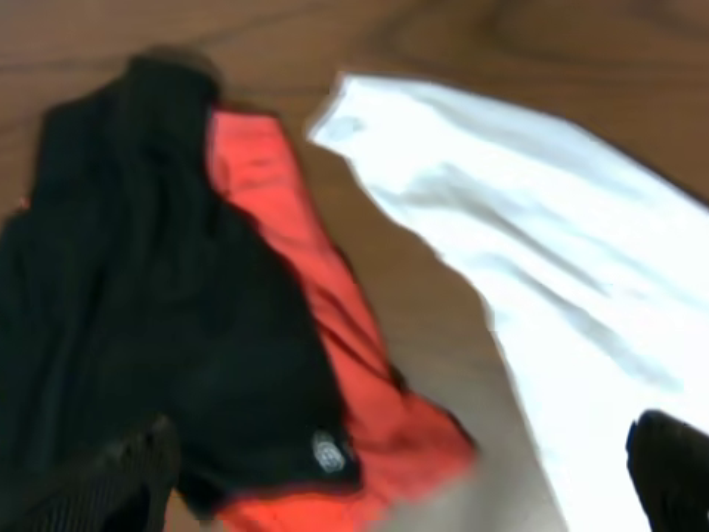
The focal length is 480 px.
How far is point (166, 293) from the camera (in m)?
0.388
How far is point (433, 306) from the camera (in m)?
0.361
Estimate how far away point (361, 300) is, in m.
0.367
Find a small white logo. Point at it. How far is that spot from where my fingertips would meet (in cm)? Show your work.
Where the fingertips would meet: at (398, 436), depth ≈ 9.5 cm
Small white logo: at (330, 457), depth ≈ 35.5 cm
Forward = object depth − fingertip depth = 35.5 − 9.5 = 26.0 cm
Right of the fingertips ≈ -5.3 cm
Down from the fingertips ≈ 10.8 cm
Distance = √(forward² + right² + down²) = √(26.0² + (-5.3)² + 10.8²) = 28.6 cm
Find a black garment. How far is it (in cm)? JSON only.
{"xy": [126, 316], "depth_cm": 39.4}
